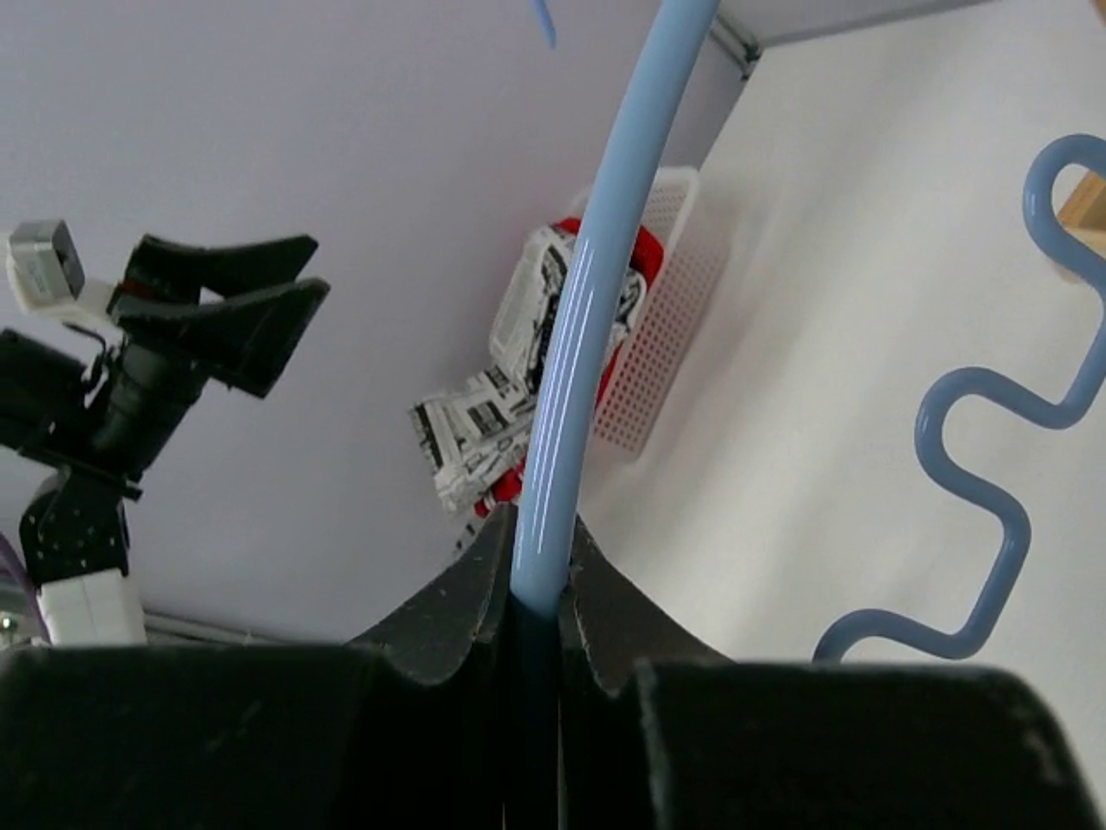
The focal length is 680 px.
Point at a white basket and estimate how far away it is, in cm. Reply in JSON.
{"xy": [697, 246], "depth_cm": 70.6}
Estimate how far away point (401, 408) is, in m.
0.89
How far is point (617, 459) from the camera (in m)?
0.74
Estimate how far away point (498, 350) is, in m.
0.81
